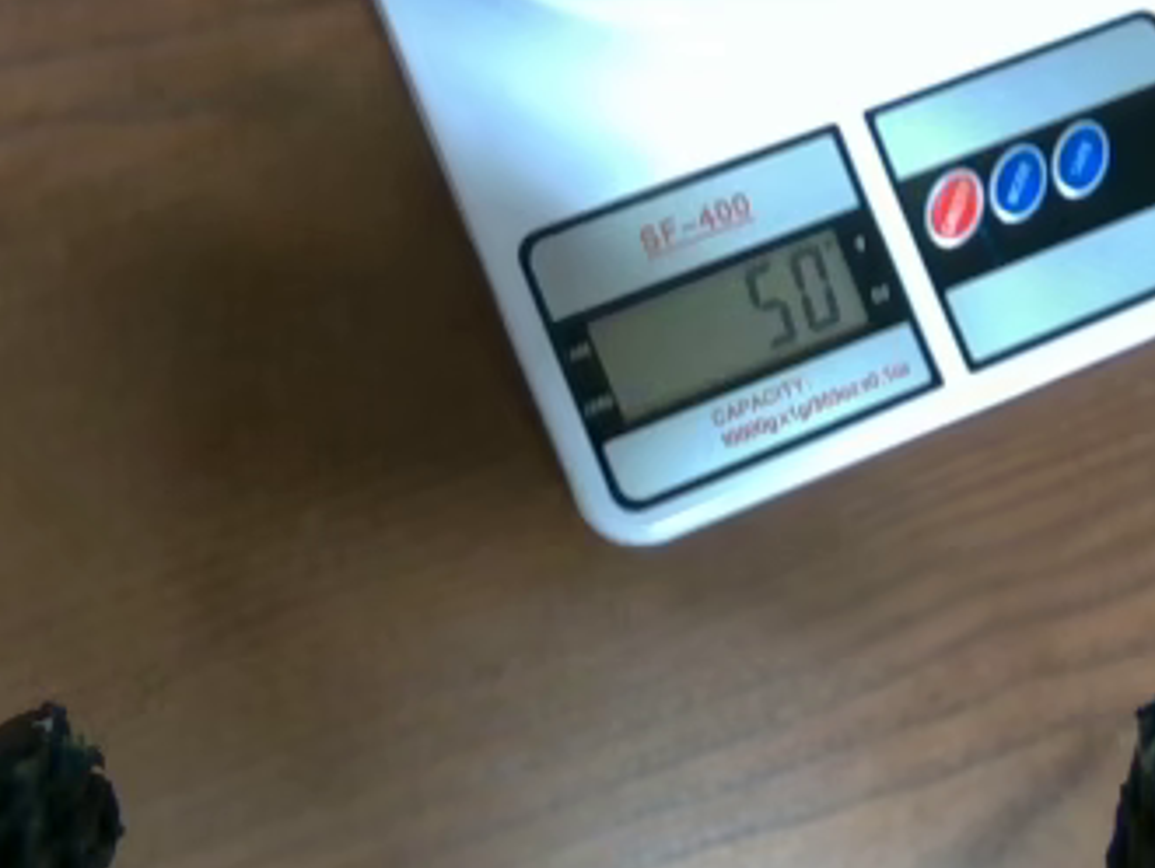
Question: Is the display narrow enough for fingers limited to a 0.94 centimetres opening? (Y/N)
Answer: N

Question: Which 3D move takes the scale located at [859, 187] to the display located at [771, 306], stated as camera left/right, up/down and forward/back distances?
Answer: left by 1.8 centimetres, down by 2.3 centimetres, back by 0.4 centimetres

